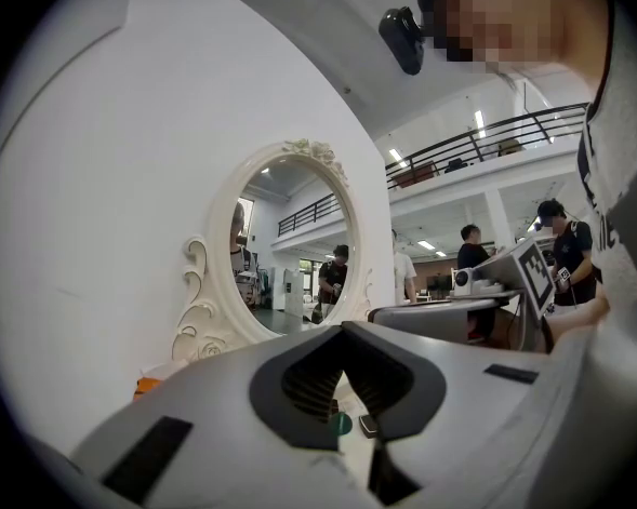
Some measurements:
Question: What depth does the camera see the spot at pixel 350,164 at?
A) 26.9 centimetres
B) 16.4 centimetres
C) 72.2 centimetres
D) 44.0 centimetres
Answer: C) 72.2 centimetres

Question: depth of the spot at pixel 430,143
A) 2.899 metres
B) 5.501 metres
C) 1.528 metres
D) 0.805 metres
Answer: A) 2.899 metres

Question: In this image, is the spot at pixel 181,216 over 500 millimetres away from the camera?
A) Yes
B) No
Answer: B) No

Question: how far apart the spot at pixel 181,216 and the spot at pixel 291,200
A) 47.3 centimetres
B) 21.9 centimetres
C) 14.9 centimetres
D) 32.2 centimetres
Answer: D) 32.2 centimetres

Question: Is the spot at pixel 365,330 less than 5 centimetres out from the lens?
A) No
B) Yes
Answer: A) No

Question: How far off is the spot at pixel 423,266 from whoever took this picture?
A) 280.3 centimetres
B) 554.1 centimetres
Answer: B) 554.1 centimetres

